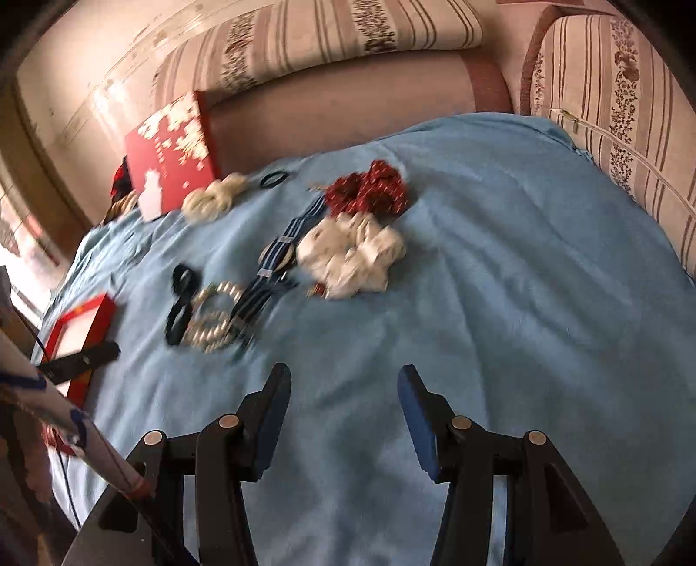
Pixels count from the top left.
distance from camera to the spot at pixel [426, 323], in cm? The spot at pixel [426, 323] sits about 18.6 centimetres away.
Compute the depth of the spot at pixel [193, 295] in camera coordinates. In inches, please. Roughly 10.6 inches from the viewpoint.
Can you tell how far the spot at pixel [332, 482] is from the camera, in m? Close to 0.133 metres.
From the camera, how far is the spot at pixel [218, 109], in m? Depth: 0.422 metres.
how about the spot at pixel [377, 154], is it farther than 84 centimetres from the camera No
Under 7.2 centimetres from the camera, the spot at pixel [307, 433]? No
